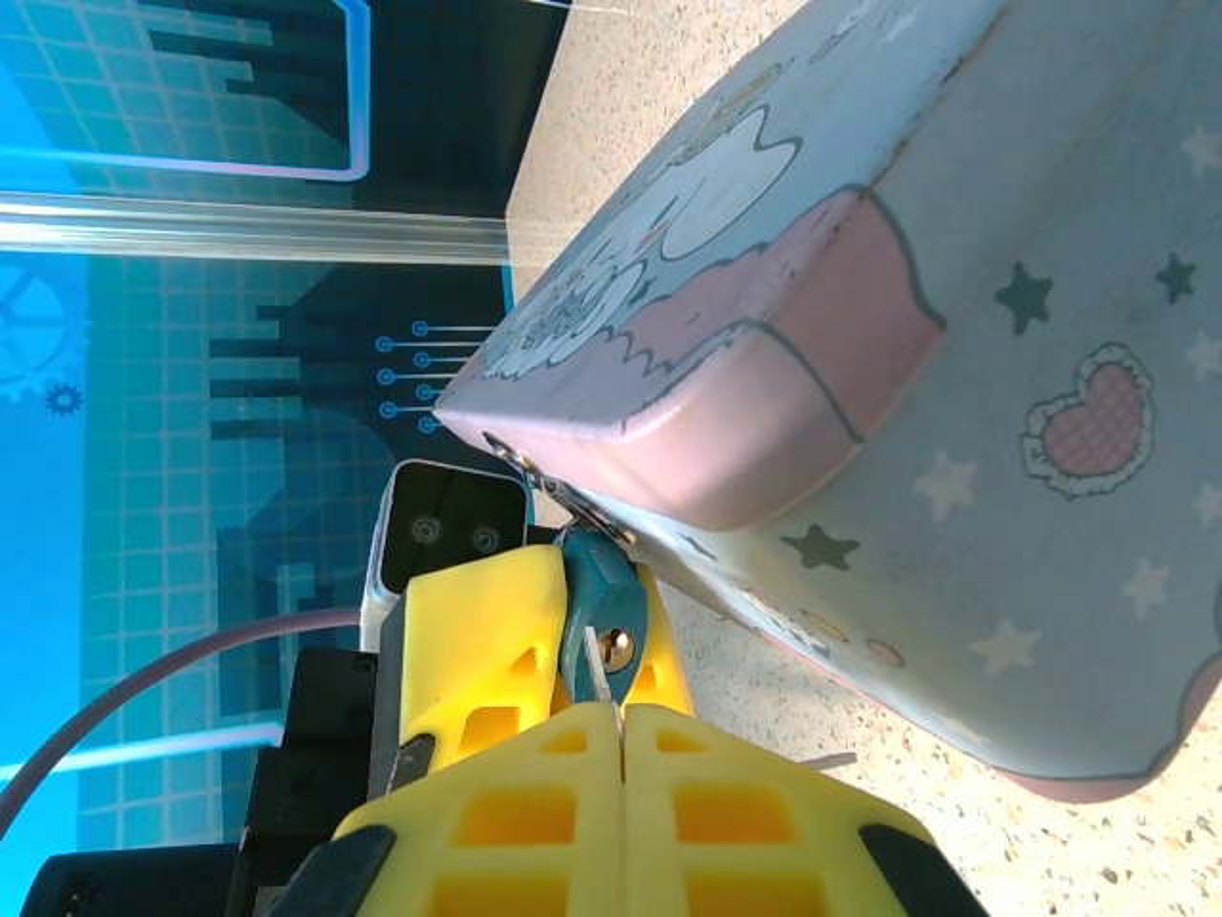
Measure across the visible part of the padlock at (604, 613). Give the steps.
Real span ≈ 1.4 cm
Edge pixels: (565, 614), (647, 613)
Span in pixels = √((647 - 565)² + (614 - 613)²) = 82 px
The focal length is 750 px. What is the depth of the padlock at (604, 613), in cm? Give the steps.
Depth = focal length × real span / span in pixels = 750 × 1.4 / 82 = 12.8 cm
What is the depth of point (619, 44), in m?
0.45
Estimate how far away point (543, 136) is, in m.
0.64
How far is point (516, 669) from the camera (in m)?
0.13
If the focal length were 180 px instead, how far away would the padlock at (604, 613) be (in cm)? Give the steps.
Depth = focal length × real span / span in pixels = 180 × 1.4 / 82 = 3.1 cm
